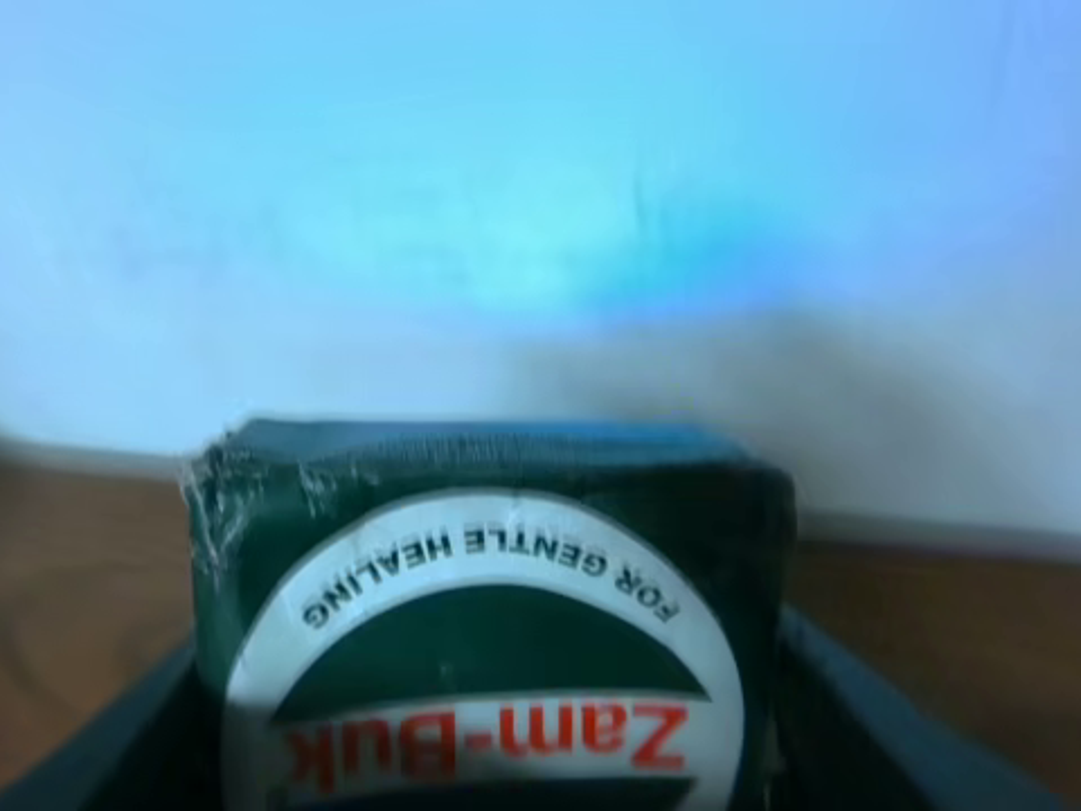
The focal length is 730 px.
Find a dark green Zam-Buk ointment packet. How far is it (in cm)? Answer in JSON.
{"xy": [485, 586], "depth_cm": 6.8}
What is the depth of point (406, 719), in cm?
6.9
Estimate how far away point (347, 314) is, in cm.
27.5
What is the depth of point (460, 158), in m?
0.212
